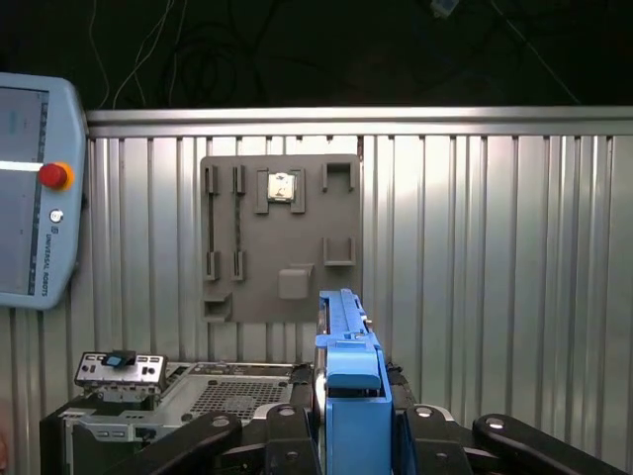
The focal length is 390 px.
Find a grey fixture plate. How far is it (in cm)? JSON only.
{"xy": [282, 238], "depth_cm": 50.9}
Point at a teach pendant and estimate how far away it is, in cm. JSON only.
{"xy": [30, 198], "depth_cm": 49.4}
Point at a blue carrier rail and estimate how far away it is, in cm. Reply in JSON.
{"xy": [348, 371], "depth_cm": 12.4}
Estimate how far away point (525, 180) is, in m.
0.503
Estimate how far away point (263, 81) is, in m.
1.341
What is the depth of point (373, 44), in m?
1.316
